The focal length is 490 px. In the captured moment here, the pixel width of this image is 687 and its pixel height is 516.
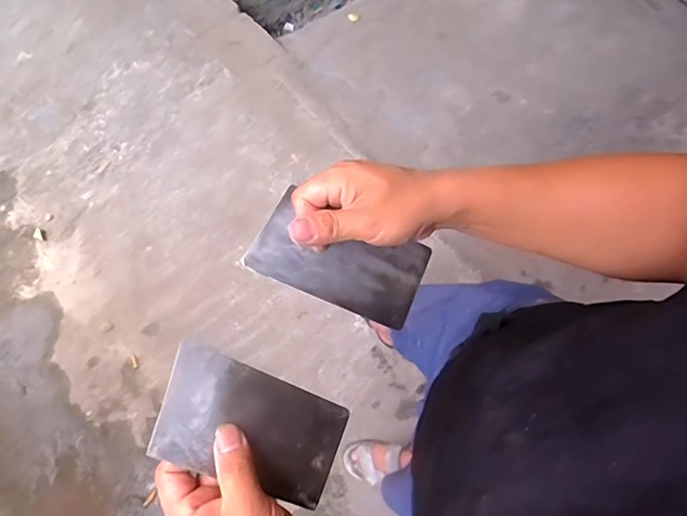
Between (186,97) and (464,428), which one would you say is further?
(186,97)

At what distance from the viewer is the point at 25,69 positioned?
1.702 meters

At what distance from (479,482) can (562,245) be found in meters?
0.188

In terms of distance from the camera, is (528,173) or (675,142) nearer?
(528,173)

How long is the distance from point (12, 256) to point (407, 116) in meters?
1.360

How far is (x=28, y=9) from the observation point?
1.741 metres

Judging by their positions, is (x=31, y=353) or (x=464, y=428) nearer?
(x=464, y=428)

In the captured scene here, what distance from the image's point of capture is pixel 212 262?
151.7 centimetres

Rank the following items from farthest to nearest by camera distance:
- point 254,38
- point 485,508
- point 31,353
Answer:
point 254,38 → point 31,353 → point 485,508

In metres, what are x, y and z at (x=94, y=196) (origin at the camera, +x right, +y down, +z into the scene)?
(-0.806, -0.200, 1.568)

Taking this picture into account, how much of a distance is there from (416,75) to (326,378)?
3.491 ft

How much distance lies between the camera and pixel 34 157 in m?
1.648

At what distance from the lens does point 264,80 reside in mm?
1632

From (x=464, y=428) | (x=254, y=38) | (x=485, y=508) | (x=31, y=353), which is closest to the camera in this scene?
(x=485, y=508)

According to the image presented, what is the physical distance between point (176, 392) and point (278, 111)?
1.406 metres

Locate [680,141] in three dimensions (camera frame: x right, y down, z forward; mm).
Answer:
(1169, -405, 1724)

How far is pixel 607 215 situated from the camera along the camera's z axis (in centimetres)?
36.8

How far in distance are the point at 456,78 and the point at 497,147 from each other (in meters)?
0.304

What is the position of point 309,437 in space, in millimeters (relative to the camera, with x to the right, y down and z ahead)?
(-25, 131, 357)

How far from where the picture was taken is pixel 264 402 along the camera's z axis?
345 millimetres

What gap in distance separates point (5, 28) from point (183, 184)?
0.950 meters

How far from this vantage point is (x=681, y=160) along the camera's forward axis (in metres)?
0.364

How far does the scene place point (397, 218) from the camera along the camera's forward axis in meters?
0.348
